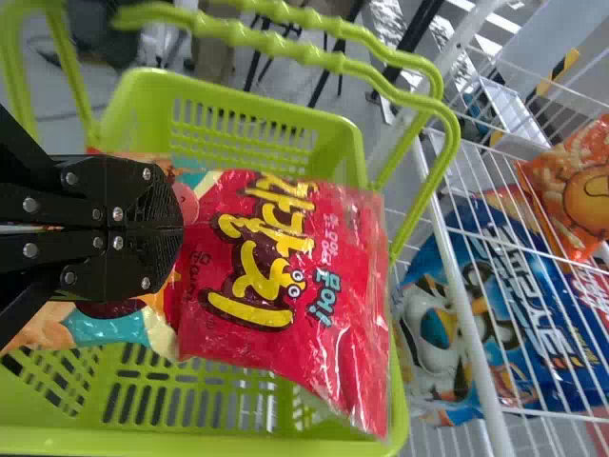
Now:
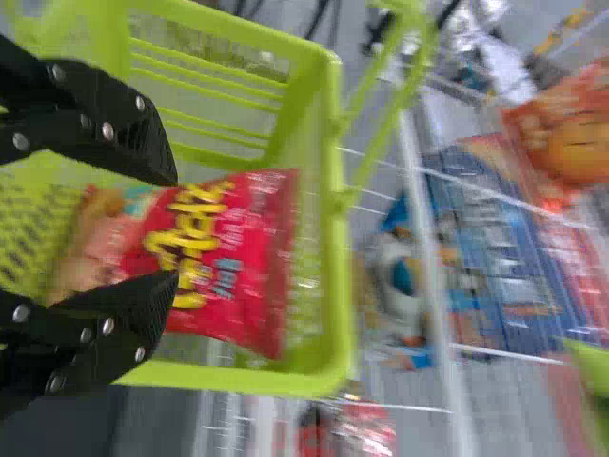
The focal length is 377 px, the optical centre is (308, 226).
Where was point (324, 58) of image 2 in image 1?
[349, 129]
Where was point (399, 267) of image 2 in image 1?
[429, 319]
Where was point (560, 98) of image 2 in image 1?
[574, 151]
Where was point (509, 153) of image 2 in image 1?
[527, 204]
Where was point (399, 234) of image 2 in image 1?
[425, 285]
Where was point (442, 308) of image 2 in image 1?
[483, 370]
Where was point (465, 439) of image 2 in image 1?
out of view
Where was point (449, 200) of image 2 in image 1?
[471, 252]
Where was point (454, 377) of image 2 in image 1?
[503, 442]
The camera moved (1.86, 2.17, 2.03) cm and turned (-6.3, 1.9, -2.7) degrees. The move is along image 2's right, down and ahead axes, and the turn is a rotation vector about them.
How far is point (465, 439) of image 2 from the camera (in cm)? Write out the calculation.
Match in image 1: out of view, so can't triangulate
Estimated depth ≈ 21.8 cm
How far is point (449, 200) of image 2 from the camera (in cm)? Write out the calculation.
Match in image 1: (471, 252)
Lens distortion: small
Corrected for the turn = (471, 252) rotated by (6.3, -1.9, 2.7) degrees = (456, 218)
Disparity in y = 218 - 200 = 18 px
Pixels from centre = 218 - 226 = -8 px
Depth = (focal length × move down - pixels from centre × move ahead) / disparity = (377 × 2.17 - (-8) × 2.03) / 18 = (818.09 - (-16.24)) / 18 = 834.33 / 18 = 46.4 cm
